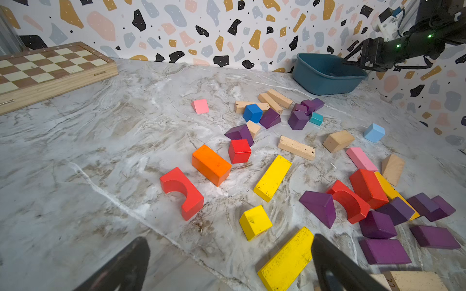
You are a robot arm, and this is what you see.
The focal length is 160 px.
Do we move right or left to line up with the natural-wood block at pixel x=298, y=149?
right
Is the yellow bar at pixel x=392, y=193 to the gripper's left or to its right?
right
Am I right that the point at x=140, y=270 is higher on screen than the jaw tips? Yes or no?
No
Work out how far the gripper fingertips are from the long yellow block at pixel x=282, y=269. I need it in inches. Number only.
5.2
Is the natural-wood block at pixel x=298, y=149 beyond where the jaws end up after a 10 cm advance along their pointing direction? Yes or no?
Yes
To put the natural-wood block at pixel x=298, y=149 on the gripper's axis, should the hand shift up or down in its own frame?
down
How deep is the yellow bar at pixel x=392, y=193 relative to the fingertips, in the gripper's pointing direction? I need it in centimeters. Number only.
17.0
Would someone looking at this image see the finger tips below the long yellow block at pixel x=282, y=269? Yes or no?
No
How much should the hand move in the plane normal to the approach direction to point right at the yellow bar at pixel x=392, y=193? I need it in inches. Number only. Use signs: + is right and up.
11.6, -4.4
